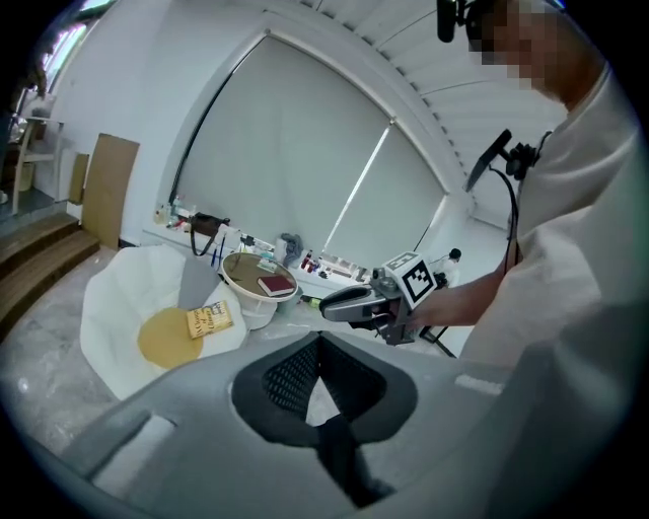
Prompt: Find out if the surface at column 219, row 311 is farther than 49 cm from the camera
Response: Yes

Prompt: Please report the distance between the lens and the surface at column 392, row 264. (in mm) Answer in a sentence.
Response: The distance between the lens and the surface at column 392, row 264 is 257 mm.

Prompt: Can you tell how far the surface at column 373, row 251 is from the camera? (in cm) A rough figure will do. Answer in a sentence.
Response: The depth of the surface at column 373, row 251 is 217 cm.

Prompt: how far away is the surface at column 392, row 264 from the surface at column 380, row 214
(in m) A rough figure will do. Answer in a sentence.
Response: A string stretched from the surface at column 380, row 214 to the surface at column 392, row 264 would measure 1.91 m.

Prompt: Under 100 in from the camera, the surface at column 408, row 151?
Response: Yes

